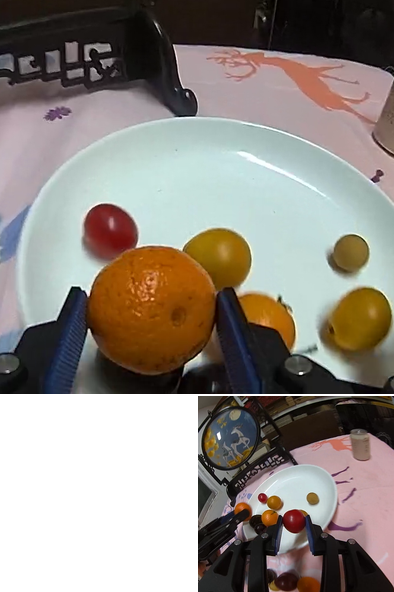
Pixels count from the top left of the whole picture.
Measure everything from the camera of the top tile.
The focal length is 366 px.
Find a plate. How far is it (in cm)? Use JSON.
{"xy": [209, 157], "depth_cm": 28.0}
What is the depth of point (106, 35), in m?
0.332
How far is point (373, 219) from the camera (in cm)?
23.5
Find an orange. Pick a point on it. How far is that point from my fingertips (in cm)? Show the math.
Where the fingertips would meet: at (149, 296), depth: about 13.1 cm
Orange: at (150, 308), depth: about 10.6 cm
Forward = object depth - fingertip depth = 10.6 - 13.1 = -2.5 cm
Right of the fingertips: about 0.0 cm
Down from the fingertips: about -0.3 cm
Distance = sqrt(forward^2 + right^2 + down^2) = sqrt((-2.5)^2 + 0.0^2 + (-0.3)^2) = 2.5 cm
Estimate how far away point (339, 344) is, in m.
0.170
